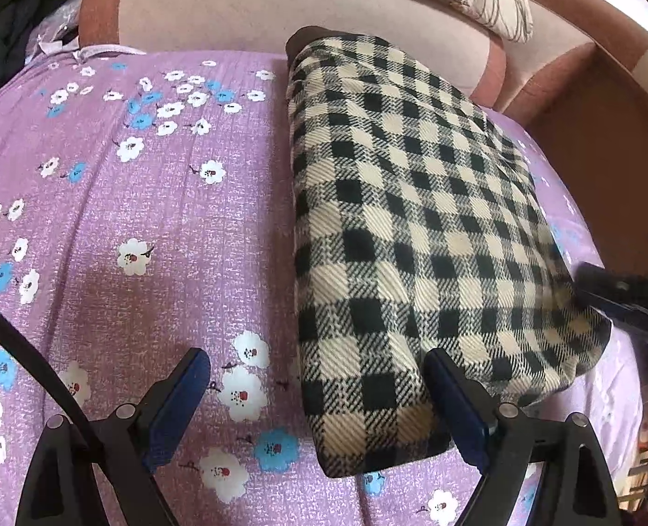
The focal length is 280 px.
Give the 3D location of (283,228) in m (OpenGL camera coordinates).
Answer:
(-0.027, 0.023, -0.184)

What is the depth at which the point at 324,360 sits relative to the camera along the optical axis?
0.102 metres

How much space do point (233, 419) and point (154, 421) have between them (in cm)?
6.8

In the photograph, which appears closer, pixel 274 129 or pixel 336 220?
pixel 336 220

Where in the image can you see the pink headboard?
[273, 5]

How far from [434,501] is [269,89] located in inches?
15.19

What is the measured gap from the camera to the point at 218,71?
26.1cm

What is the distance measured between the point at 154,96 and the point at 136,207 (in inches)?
5.97

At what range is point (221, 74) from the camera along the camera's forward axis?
0.258 m

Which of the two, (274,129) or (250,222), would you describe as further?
(274,129)

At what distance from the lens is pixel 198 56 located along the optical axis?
10.57 inches

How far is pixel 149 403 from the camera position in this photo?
0.225 ft

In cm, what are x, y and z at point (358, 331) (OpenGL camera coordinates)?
(1.3, -2.6, -10.5)

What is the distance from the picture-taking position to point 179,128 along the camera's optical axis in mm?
200

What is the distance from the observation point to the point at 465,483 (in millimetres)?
130

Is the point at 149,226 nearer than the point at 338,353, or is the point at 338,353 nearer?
the point at 338,353

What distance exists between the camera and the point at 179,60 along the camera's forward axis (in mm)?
252

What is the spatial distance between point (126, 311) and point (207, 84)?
9.78 inches

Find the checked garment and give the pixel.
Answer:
(412, 222)
